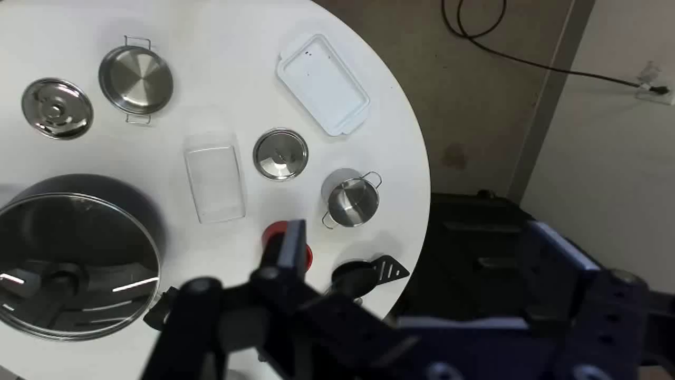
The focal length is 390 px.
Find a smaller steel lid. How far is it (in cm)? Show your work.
Pixel: (280, 154)
Endpoints: (253, 152), (308, 157)
Size in pixels = sqrt((308 - 253)^2 + (157 - 152)^2) = 55 px
Real size: about 9.6 cm
Distance = focal length * real size / size in pixels = 390 * 9.6 / 55 = 68.1 cm
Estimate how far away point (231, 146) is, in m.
0.64
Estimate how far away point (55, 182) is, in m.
0.56
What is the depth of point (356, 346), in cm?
8.1
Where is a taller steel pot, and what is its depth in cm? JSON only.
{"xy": [353, 202], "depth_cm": 66.7}
